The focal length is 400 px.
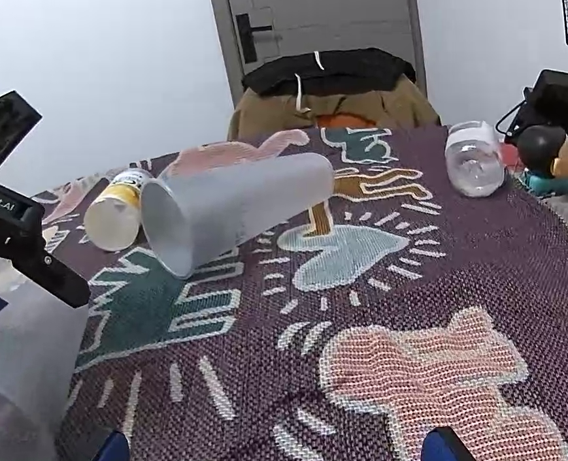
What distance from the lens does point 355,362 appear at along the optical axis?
20.8 cm

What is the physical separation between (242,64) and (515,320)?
5.684 feet

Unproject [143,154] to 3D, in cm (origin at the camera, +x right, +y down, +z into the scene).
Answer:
(-67.3, -39.5, 187.4)

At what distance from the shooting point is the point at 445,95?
156.4cm

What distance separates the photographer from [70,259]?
16.71 inches

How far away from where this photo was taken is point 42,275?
0.194 meters

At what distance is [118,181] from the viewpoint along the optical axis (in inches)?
17.46

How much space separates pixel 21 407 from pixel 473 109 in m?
1.535

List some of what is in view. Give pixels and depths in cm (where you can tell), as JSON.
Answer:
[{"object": "chair", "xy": [333, 96], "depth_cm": 113.2}, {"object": "figurine", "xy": [548, 151], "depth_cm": 34.3}, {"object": "patterned woven cloth", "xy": [398, 279], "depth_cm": 27.6}, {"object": "clear bottle", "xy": [473, 161]}]

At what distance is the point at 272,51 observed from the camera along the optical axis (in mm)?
1698

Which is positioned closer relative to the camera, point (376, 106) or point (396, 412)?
point (396, 412)

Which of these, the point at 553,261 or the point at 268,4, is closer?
the point at 553,261

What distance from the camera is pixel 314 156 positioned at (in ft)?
1.371

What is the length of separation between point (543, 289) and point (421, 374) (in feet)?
0.402

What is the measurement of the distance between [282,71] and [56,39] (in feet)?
4.124

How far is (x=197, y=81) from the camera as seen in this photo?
1746 millimetres

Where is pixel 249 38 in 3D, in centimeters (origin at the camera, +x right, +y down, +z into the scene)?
(-14.5, -87.7, 166.6)

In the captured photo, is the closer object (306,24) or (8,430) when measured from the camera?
(8,430)
